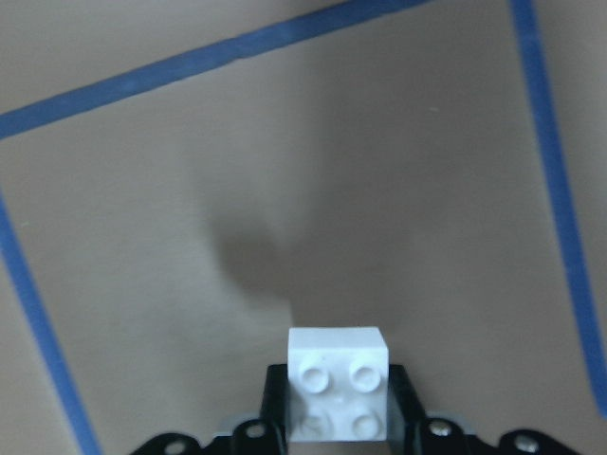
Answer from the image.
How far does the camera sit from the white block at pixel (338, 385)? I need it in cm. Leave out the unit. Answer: 14.7
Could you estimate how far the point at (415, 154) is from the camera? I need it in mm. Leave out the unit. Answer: 191
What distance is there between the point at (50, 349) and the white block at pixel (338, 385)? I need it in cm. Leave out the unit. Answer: 14.0
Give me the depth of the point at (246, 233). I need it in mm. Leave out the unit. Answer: 195
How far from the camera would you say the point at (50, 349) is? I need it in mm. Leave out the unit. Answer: 202
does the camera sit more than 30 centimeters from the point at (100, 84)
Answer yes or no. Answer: No.
